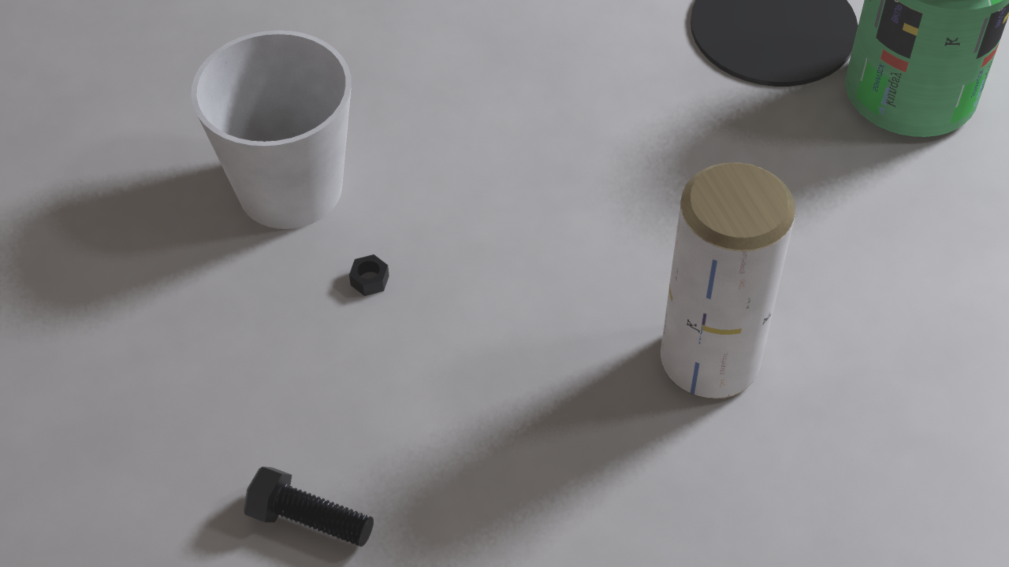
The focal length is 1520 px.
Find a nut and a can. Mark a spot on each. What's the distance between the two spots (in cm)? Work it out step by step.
Nut: at (368, 267), depth ≈ 84.7 cm
Can: at (724, 277), depth ≈ 71.1 cm
Offset across the image ≈ 17.8 cm
Depth offset = 84.7 - 71.1 = 13.6 cm
Distance = √(offset across the image² + depth offset²) = √(17.8² + 13.6²) = 22.4 cm
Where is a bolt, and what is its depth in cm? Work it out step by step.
Location: (303, 507)
Opposite edges: (248, 487), (370, 533)
Apparent size = √((370 - 248)² + (533 - 487)²) = 130 px
True size ≈ 6.4 cm
Depth = focal length · true size / apparent size = 1520 · 6.4 / 130 = 74.8 cm
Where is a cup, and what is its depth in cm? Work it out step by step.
Location: (276, 107)
Opposite edges: (245, 36), (330, 210)
Apparent size = √((330 - 245)² + (210 - 36)²) = 194 px
True size ≈ 10.8 cm
Depth = focal length · true size / apparent size = 1520 · 10.8 / 194 = 84.6 cm
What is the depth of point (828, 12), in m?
0.967
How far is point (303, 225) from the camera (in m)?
0.869
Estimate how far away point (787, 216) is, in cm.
70.1
